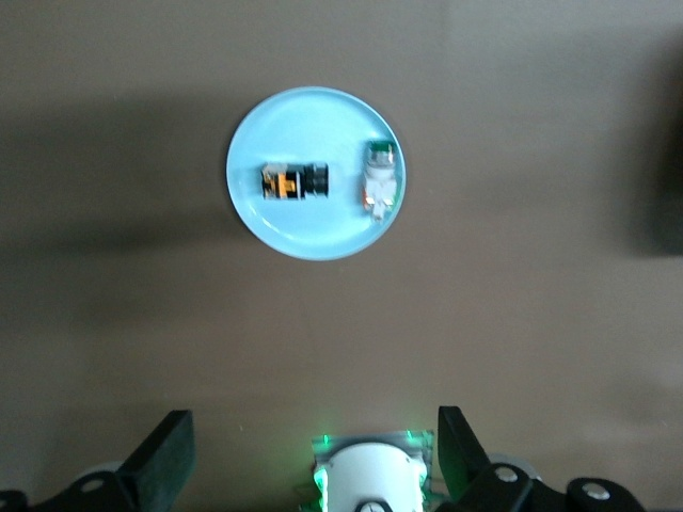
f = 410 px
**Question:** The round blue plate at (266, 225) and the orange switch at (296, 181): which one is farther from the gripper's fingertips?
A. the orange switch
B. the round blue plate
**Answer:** B

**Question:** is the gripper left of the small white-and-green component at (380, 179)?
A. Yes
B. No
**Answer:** A

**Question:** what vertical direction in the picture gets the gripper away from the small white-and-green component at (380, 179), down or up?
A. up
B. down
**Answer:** B

